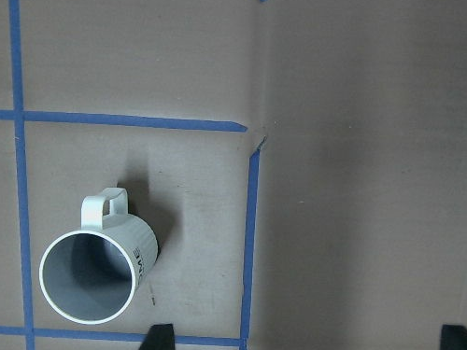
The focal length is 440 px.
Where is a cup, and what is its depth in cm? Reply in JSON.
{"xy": [94, 267], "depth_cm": 45.4}
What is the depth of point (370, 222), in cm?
46.1
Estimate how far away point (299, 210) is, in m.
0.458
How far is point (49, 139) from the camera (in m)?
0.441
